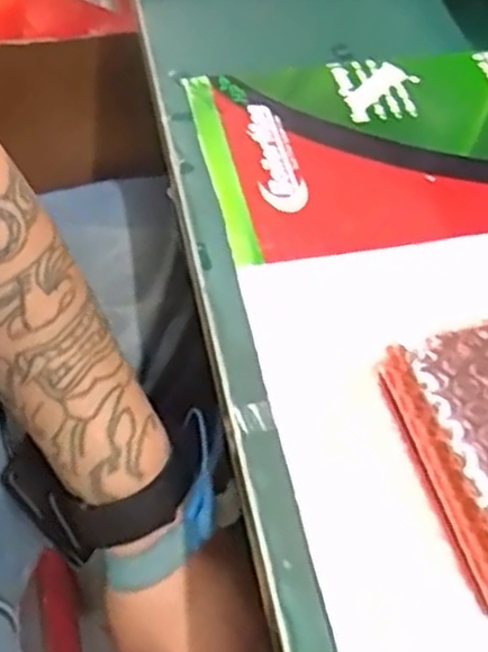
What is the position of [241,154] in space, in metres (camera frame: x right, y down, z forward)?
(-0.001, -0.088, 0.414)

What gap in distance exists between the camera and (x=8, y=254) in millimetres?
394

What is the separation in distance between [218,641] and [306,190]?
9.75 inches

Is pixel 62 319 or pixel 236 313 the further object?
pixel 62 319

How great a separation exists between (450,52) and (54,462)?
31.8 cm

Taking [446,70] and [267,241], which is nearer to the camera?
[267,241]

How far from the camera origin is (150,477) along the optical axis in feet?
1.444

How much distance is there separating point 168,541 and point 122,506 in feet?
0.097

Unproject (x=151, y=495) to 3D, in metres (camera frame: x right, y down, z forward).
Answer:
(-0.050, 0.087, 0.453)

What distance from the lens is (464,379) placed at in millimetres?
314

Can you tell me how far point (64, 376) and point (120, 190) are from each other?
0.245 metres

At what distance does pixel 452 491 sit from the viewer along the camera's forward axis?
300 millimetres

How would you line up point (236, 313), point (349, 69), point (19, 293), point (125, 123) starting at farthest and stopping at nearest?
1. point (125, 123)
2. point (349, 69)
3. point (19, 293)
4. point (236, 313)

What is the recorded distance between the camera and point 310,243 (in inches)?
14.87

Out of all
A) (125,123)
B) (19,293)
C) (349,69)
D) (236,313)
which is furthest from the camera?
(125,123)

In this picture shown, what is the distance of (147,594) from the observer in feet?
1.500

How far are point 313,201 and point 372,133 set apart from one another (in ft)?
0.209

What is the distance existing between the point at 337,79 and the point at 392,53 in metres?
0.042

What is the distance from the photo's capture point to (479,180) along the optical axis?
41.4 cm

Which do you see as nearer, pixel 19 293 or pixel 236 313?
pixel 236 313

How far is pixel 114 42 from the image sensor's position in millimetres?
753

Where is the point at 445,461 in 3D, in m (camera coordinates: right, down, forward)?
(0.069, 0.045, 0.302)

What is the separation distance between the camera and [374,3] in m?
0.510
